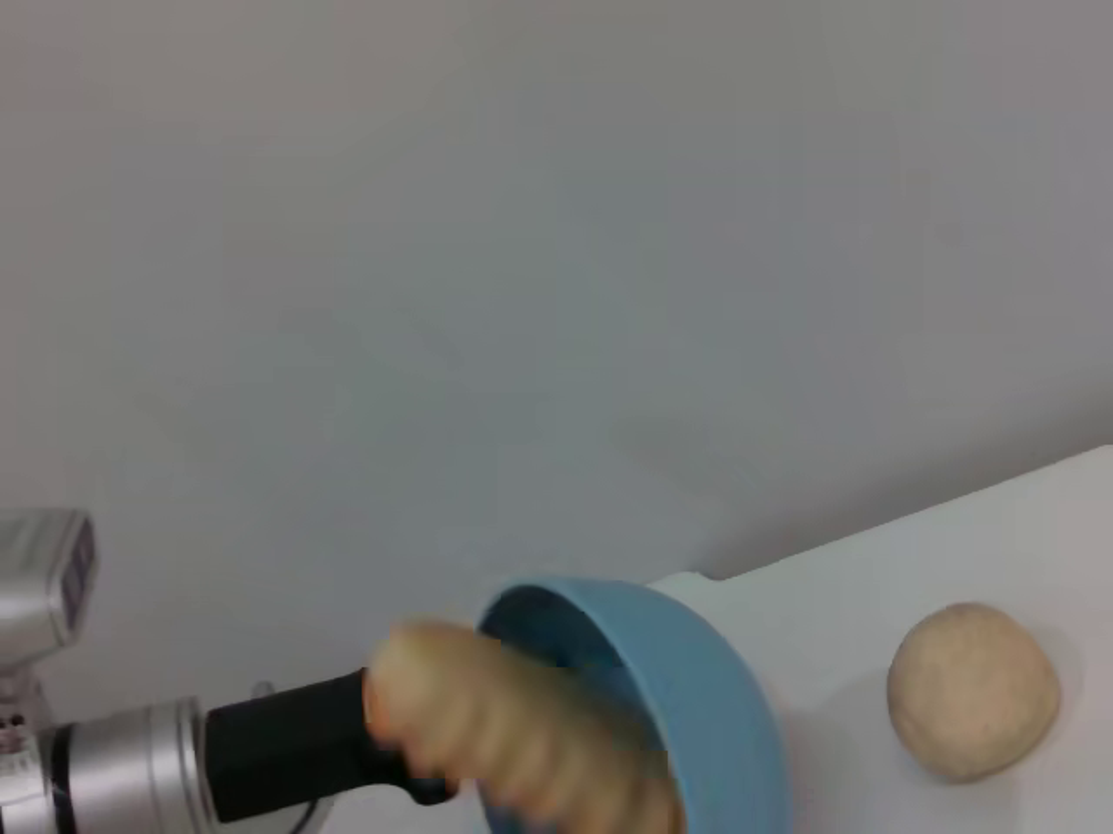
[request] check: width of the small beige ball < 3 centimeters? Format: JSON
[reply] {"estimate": false}
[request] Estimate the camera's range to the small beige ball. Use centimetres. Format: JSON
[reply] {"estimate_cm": 36.0}
